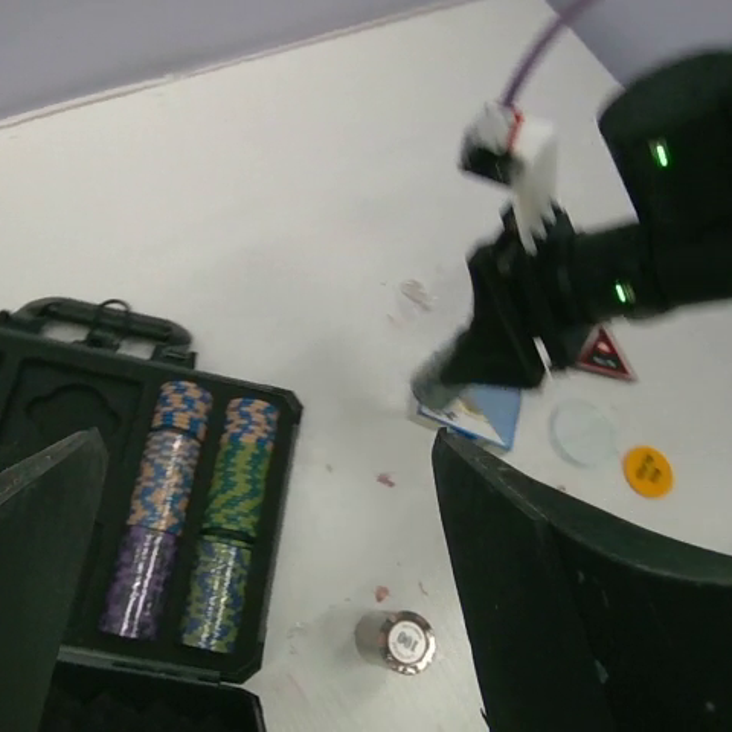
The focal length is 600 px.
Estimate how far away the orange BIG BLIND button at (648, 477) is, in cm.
57.6
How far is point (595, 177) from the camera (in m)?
0.69
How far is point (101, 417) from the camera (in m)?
0.45
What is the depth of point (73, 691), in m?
0.35
